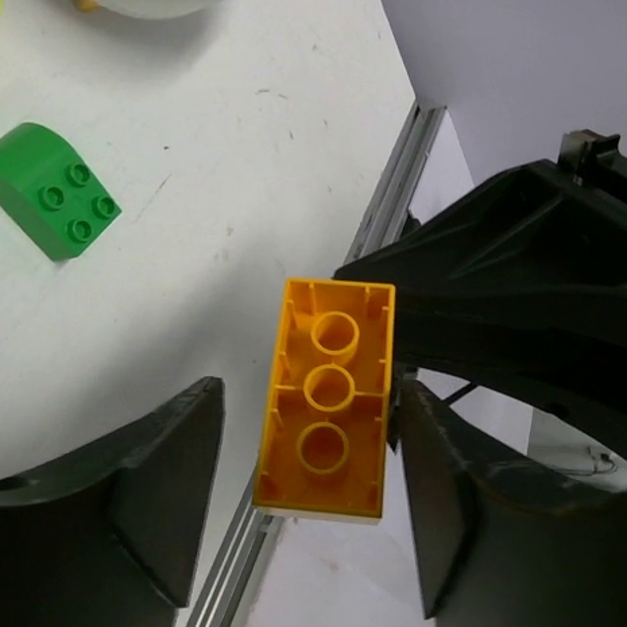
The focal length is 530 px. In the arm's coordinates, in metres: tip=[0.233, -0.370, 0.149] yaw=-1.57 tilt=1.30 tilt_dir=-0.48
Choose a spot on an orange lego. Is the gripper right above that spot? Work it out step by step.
Orange lego: at (328, 403)
Going straight down, the gripper lands at: (309, 388)
Error right in the image: about 0.002 m
Error up in the image: about -0.005 m
Image right, in the arm's axes = (cos(yaw), sin(yaw)) = (cos(-1.57), sin(-1.57)) = (0.001, -1.000)
Image up, in the arm's axes = (-sin(yaw), cos(yaw)) = (1.000, 0.001)
Move = error right * image right + error up * image up = 0.002 * (0.001, -1.000) + (-0.005) * (1.000, 0.001) = (-0.005, -0.002) m
Goal = tip + move = (0.233, -0.370) + (-0.005, -0.002) = (0.228, -0.372) m
Length of the move = sqrt((-0.005)^2 + (-0.002)^2) = 0.005 m
Lined up (within 0.02 m)? 0.005 < 0.02, so yes
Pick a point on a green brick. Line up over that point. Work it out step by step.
Green brick: at (31, 171)
Going straight down, the gripper lands at: (309, 388)
Error right in the image: about -0.024 m
Error up in the image: about 0.083 m
Image right, in the arm's axes = (cos(yaw), sin(yaw)) = (cos(-1.57), sin(-1.57)) = (0.001, -1.000)
Image up, in the arm's axes = (-sin(yaw), cos(yaw)) = (1.000, 0.001)
Move = error right * image right + error up * image up = -0.024 * (0.001, -1.000) + 0.083 * (1.000, 0.001) = (0.083, 0.024) m
Goal = tip + move = (0.233, -0.370) + (0.083, 0.024) = (0.316, -0.346) m
Length of the move = sqrt(0.083^2 + 0.024^2) = 0.086 m
Lined up to begin with (within 0.02 m)? 0.086 >= 0.02, so no
